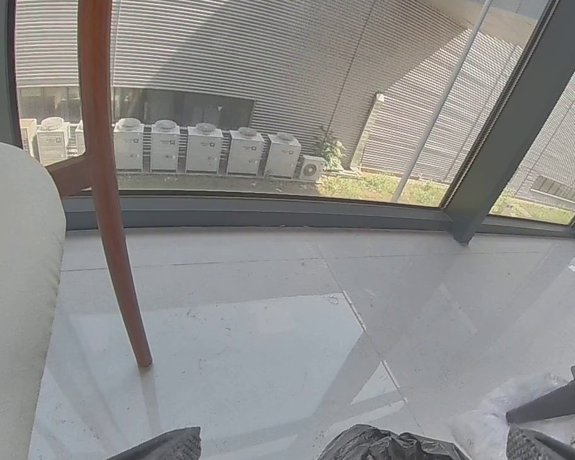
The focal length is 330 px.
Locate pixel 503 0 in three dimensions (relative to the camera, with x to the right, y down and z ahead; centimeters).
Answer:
(63.1, -74.7, 78.4)

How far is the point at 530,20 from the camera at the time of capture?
840 mm

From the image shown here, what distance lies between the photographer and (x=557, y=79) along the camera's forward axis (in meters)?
0.812

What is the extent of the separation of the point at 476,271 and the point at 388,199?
422mm

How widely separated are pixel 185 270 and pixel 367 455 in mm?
589

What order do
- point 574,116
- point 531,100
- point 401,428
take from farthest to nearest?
point 574,116 → point 531,100 → point 401,428

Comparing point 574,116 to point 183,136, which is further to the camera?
point 574,116

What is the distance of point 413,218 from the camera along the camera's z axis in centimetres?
114.3

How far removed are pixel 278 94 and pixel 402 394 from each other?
768 mm

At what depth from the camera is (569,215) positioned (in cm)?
170.4

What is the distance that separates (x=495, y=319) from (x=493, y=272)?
293mm

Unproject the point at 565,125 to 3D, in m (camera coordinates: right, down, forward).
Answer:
(1.272, -0.544, 1.184)

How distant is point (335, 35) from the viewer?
30.17 inches

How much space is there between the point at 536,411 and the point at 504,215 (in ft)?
5.197

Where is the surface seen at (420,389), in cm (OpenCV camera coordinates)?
(28.1, 34.3, 61.4)

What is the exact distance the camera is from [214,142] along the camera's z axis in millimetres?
848

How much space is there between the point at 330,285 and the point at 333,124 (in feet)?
1.490

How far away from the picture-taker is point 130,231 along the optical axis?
808mm

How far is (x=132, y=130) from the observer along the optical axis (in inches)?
30.13

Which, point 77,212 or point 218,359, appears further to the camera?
point 77,212

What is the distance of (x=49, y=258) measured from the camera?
0.160m

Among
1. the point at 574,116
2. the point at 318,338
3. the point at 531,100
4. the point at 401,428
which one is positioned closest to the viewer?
the point at 401,428
